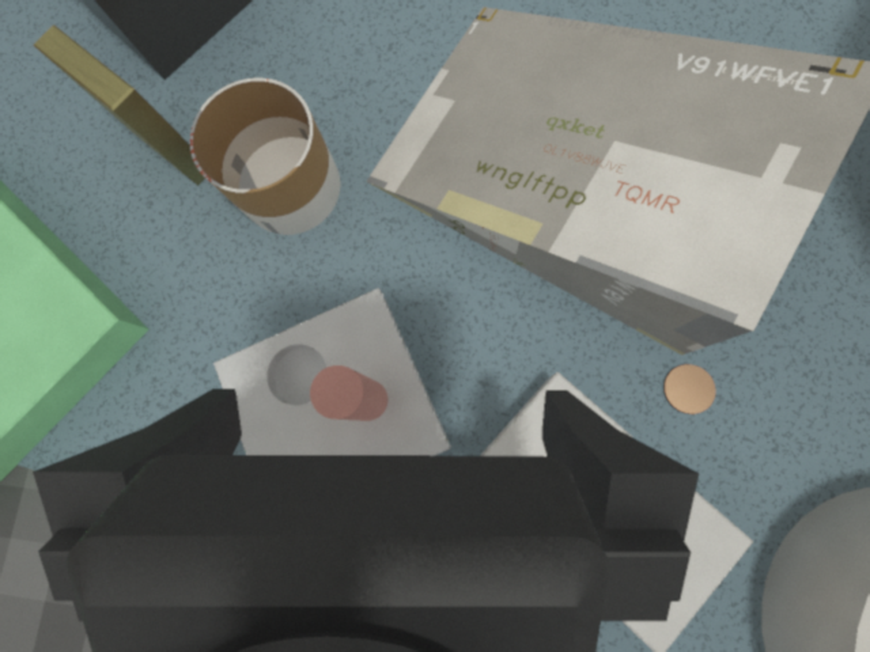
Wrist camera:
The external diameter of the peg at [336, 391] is 17 millimetres.
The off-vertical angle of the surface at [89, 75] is 90 degrees.
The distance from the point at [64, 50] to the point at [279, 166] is 86 millimetres.
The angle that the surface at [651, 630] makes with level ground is 0 degrees.
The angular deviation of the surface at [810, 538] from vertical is 0 degrees.
